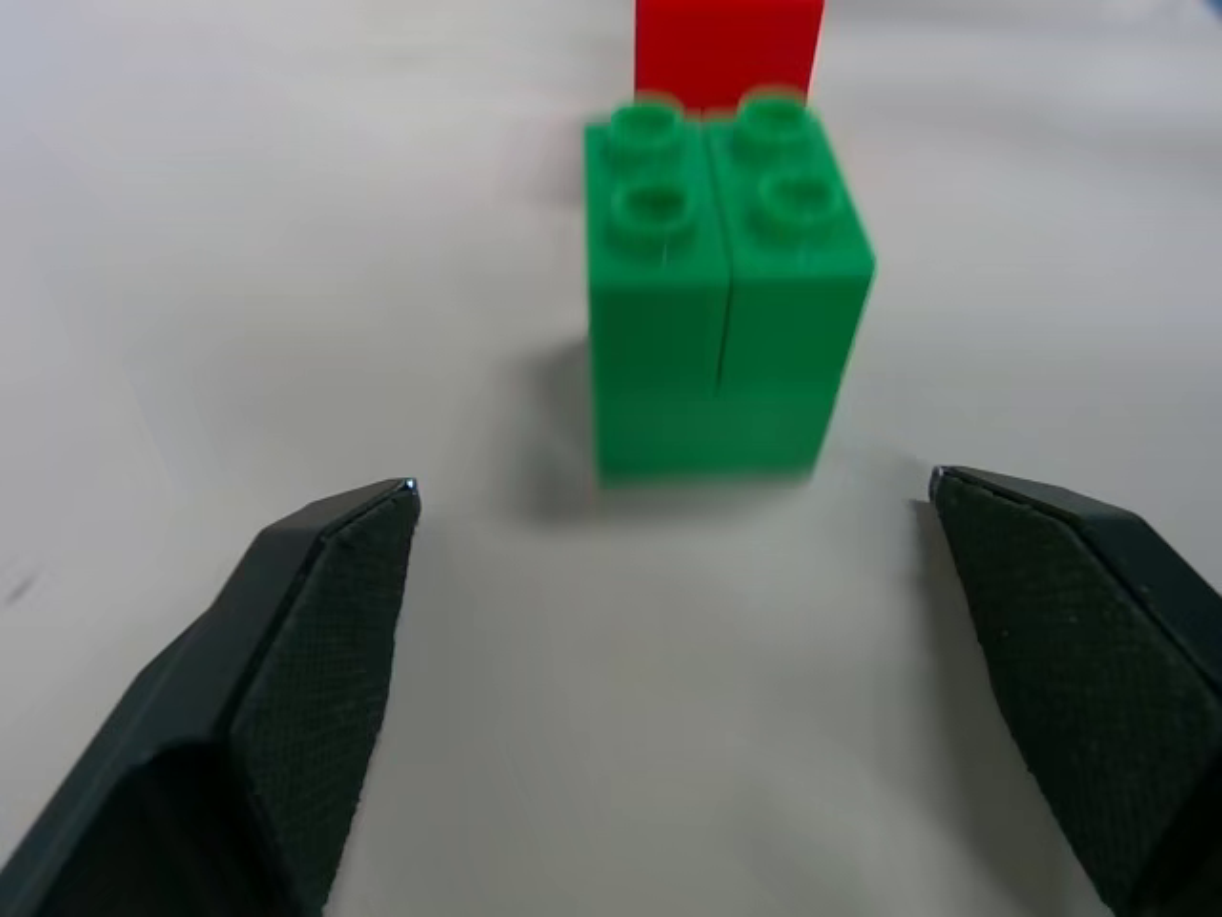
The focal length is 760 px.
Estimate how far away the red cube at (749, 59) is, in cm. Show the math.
True size ≈ 3.0 cm
Opposite edges: (634, 59), (814, 59)
Size in pixels = 814 - 634 = 180 px
Depth = focal length × true size / size in pixels = 760 × 3.0 / 180 = 12.7 cm
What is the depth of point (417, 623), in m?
0.091
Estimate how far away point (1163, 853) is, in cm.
6.1
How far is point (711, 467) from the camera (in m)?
0.099
